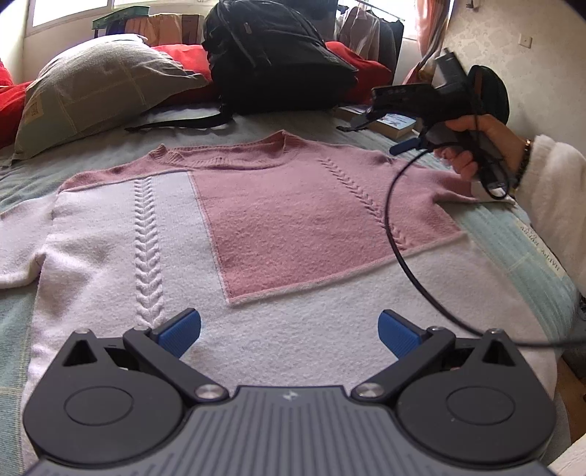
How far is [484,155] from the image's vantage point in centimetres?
24.9

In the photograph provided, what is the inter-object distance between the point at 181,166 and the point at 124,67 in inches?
14.20

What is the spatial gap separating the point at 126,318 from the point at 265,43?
56.0 centimetres

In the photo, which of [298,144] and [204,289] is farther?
[298,144]

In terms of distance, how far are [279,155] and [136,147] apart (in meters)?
0.233

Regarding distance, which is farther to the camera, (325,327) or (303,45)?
(303,45)

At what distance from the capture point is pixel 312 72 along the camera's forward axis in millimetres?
500

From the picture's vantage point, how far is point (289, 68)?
0.465 metres

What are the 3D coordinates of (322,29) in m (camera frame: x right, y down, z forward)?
(0.221, -1.513, 1.444)

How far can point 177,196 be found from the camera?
25.7cm

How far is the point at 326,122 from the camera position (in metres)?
0.580

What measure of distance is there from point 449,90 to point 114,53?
66.4cm

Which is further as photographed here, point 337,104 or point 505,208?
point 337,104

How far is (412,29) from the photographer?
1.464 meters

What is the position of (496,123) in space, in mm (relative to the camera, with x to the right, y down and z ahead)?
(242, -146, 227)

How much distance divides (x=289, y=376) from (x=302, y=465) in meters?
0.109

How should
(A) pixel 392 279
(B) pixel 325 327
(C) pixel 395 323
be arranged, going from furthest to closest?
(A) pixel 392 279
(B) pixel 325 327
(C) pixel 395 323

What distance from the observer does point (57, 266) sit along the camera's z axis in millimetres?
154

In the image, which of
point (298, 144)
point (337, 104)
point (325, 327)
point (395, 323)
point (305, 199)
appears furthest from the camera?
point (337, 104)

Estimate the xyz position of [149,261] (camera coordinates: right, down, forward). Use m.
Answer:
(-0.107, 0.011, 0.188)

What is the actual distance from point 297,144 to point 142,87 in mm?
353

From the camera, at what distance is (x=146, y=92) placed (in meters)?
0.433

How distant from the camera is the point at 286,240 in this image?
9.05 inches
